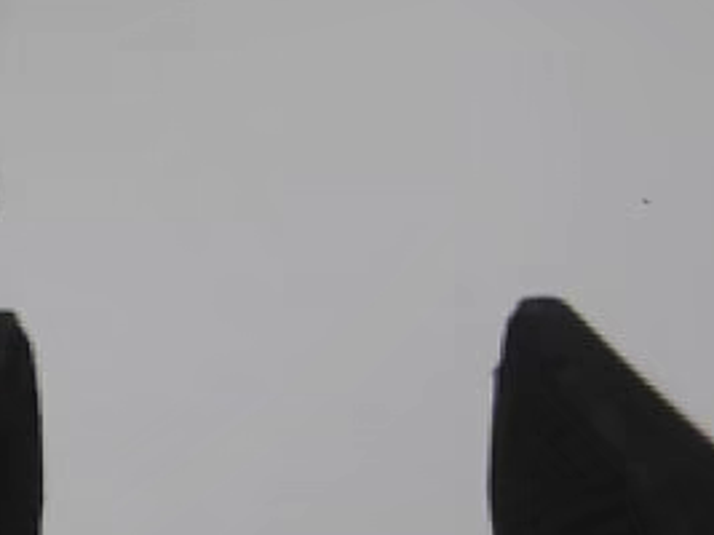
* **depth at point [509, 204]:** 42 centimetres
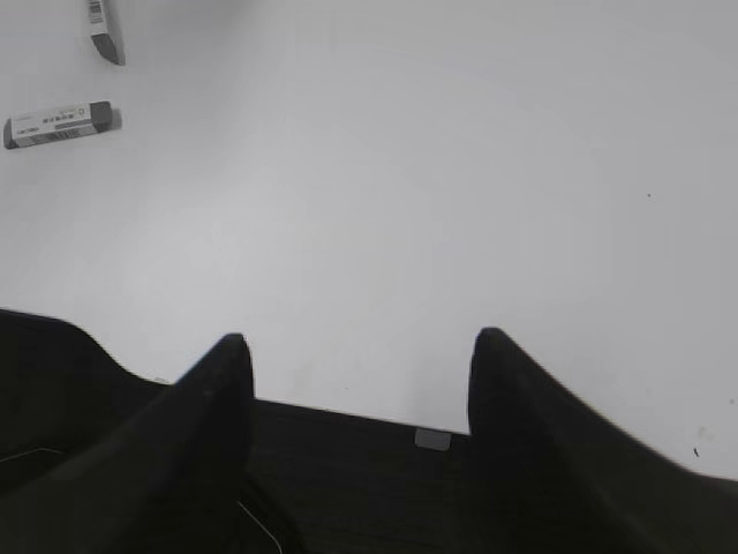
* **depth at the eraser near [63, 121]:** 33 centimetres
